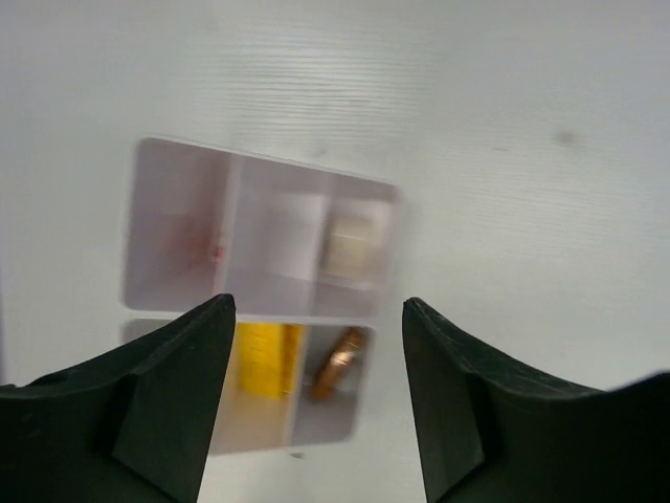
measured depth of the yellow lego seen at 263,357 (cm)	30.5
closer: point 233,474 or point 261,85	point 261,85
depth of point 631,225 (cm)	31.8
Euclidean the yellow lego seen at 263,357–point 233,474 (cm)	16.1
